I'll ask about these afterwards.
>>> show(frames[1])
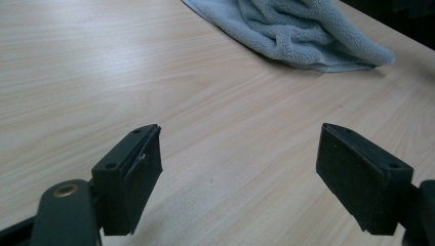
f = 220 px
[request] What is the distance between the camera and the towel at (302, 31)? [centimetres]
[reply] ~27.8 cm
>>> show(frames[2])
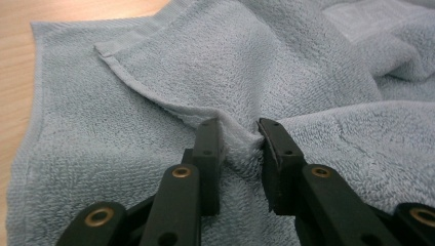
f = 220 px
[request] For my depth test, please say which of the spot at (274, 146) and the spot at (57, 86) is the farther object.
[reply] the spot at (57, 86)
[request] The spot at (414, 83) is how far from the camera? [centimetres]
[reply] ~17.8 cm
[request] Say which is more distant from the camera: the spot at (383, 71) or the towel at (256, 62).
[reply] the spot at (383, 71)
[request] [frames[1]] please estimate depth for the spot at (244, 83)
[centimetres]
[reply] ~23.5 cm
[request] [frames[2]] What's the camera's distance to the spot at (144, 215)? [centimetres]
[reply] ~6.5 cm
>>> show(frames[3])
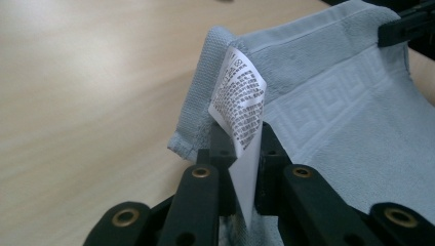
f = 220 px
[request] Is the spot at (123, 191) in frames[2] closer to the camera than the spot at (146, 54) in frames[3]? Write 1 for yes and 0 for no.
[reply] 1
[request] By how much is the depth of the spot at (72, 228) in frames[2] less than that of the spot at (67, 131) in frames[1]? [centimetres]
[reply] 10.3 cm
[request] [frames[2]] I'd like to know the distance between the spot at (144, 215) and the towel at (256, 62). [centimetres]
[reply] ~11.0 cm
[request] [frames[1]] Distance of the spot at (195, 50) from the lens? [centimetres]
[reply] ~25.3 cm
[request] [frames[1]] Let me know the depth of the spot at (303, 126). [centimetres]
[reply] ~21.4 cm
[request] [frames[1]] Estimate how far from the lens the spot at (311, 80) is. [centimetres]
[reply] ~27.3 cm
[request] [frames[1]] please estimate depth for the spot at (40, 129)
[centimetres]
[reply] ~14.9 cm
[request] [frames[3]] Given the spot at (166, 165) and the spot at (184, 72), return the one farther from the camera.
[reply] the spot at (184, 72)
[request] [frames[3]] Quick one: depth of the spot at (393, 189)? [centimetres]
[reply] ~20.2 cm
